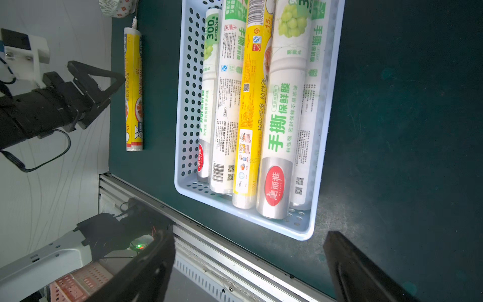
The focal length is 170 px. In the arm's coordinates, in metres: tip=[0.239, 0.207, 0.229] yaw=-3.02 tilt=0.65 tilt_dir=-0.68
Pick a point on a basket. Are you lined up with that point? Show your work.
Basket: at (295, 227)
Going straight down, the gripper lands at: (305, 184)
Offset right in the picture ≈ -0.008 m
Offset up in the picture ≈ -0.050 m
Picture right, in the arm's axes = (cos(yaw), sin(yaw)) = (cos(-3.02), sin(-3.02)) = (-0.993, -0.121)
Picture up, in the arm's axes = (-sin(yaw), cos(yaw)) = (0.121, -0.993)
Move = offset right × picture right + offset up × picture up = -0.008 × (-0.993, -0.121) + (-0.050) × (0.121, -0.993) = (0.002, 0.051) m
New position = tip + move = (0.239, 0.207) + (0.002, 0.051) = (0.241, 0.258) m
Distance to move = √(0.002² + 0.051²) = 0.051 m
Lined up (within 0.02 m)? 0.051 ≥ 0.02, so no
